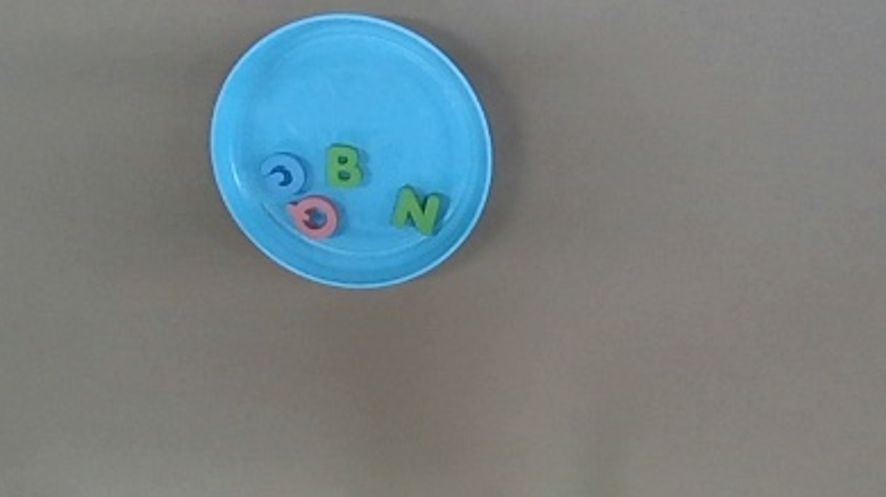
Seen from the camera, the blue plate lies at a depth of 62.8 centimetres.
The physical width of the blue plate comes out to 19.7 centimetres.
